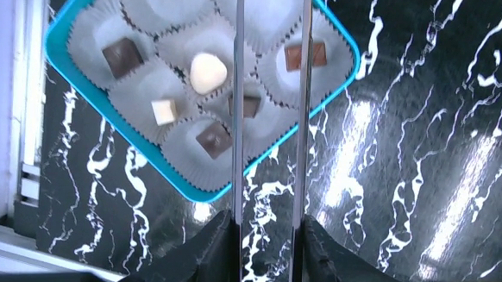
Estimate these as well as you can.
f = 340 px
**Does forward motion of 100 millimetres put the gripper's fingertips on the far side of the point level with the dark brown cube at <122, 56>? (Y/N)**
N

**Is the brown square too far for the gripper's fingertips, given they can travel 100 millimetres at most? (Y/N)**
Y

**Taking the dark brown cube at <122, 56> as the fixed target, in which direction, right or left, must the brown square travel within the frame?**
left

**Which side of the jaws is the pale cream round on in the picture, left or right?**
left

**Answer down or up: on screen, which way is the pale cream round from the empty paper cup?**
down

